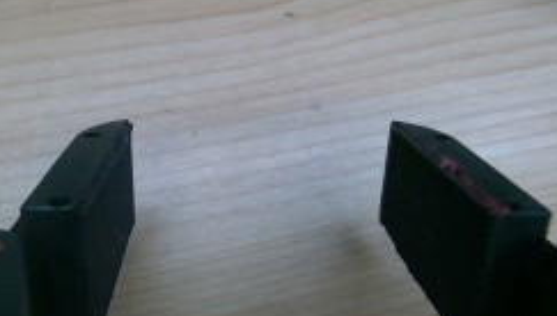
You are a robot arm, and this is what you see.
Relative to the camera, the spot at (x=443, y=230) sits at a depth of 81 mm.
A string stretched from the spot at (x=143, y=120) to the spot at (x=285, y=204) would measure 41 mm.
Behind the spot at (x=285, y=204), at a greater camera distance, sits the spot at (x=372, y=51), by 23 mm.
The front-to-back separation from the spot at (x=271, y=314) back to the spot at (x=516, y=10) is 48 mm.
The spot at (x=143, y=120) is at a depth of 121 mm.
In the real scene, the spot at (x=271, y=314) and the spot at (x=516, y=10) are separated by 115 mm, point to point.
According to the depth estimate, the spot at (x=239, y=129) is 124 mm from the camera.
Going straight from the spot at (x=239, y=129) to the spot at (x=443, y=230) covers 58 mm.
